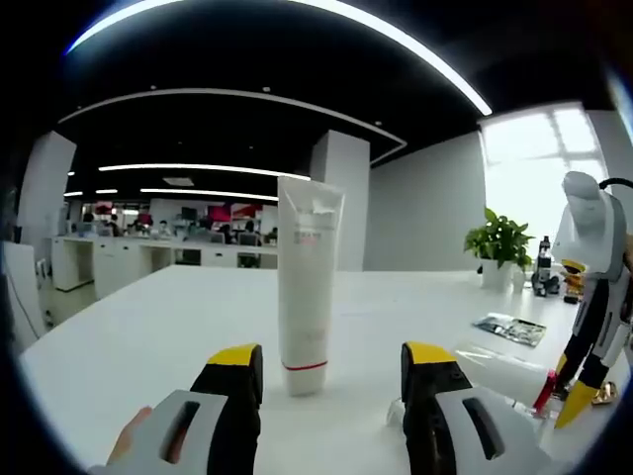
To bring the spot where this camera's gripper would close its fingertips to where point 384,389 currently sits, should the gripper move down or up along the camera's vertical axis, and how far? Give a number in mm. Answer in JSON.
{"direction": "down", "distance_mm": 88}

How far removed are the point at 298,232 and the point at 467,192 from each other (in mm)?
2867

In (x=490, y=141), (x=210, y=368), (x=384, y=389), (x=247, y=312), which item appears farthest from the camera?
(x=490, y=141)

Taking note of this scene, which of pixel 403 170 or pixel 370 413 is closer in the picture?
pixel 370 413

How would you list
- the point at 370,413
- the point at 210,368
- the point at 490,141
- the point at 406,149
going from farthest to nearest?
the point at 406,149
the point at 490,141
the point at 370,413
the point at 210,368

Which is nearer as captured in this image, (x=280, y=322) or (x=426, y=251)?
(x=280, y=322)

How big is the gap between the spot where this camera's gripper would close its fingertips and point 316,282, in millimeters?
45

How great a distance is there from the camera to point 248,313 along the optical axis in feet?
1.18

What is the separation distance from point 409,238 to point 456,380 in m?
3.37

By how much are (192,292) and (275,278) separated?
332 mm

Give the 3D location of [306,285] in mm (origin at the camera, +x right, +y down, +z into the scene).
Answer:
(-16, 26, 157)

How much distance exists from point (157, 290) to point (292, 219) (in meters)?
0.47

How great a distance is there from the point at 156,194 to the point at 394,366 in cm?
596.6

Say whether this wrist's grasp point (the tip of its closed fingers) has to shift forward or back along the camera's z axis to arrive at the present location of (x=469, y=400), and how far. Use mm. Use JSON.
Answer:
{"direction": "back", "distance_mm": 78}

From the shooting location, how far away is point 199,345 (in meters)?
0.21

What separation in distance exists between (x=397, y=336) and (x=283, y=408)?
0.22 meters

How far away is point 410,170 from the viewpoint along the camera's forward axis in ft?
10.40

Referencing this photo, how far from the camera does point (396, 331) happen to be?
1.075ft

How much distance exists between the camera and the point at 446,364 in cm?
7.3

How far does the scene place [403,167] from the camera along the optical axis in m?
3.35

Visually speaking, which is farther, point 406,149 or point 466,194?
point 406,149

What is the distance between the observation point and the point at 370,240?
4.13m

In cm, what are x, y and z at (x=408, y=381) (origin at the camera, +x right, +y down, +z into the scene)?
(3.6, 5.7, 7.4)

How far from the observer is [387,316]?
0.40m

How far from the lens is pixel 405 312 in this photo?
0.43m

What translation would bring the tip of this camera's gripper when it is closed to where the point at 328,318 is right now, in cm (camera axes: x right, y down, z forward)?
(0.4, 0.8, 5.0)

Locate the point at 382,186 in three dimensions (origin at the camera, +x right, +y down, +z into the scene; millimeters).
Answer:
(1082, -1247, 3871)
